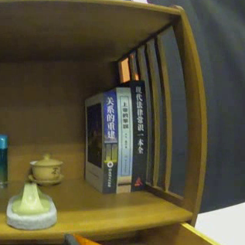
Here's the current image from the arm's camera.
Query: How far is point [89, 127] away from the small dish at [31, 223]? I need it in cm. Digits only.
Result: 37.3
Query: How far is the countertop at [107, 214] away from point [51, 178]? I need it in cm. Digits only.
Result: 24.1
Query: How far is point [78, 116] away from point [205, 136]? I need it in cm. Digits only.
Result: 40.4
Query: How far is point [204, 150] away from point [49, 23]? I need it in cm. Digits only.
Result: 37.3
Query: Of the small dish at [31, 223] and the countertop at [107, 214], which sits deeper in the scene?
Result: countertop
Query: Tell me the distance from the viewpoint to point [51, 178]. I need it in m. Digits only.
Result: 0.593
